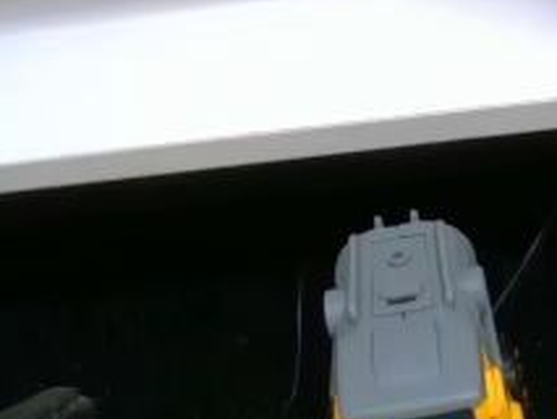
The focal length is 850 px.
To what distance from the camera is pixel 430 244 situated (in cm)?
26.5

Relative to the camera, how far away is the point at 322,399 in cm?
31.9

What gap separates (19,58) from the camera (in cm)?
41.8

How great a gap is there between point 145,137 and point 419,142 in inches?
3.90

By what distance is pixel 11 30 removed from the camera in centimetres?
45.8

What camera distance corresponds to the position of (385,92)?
0.310 metres

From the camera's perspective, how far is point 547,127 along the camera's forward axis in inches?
11.23

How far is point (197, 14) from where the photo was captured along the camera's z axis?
41.9 cm

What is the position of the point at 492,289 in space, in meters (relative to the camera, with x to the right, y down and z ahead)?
(0.090, 0.034, 0.346)

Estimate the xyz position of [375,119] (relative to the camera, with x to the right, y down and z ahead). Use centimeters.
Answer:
(3.5, -3.1, 29.5)

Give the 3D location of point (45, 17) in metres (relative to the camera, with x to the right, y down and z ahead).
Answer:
(-0.114, -0.098, 0.464)

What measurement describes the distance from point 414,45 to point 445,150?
0.367ft

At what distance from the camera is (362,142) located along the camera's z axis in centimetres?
30.1

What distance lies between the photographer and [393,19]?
367 mm

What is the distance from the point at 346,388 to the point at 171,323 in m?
0.167
